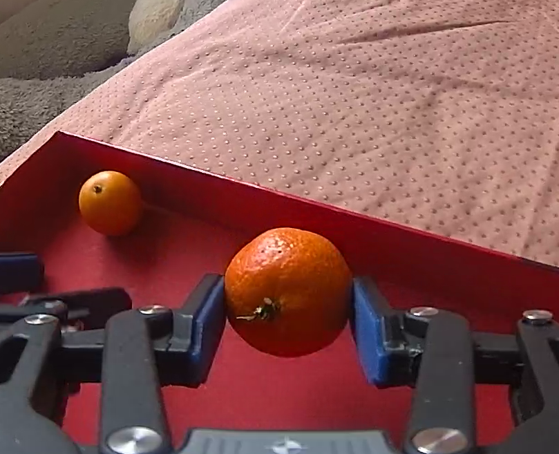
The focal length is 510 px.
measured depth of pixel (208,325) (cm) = 11
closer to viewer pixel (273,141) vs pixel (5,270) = pixel (5,270)
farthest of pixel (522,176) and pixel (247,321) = pixel (522,176)
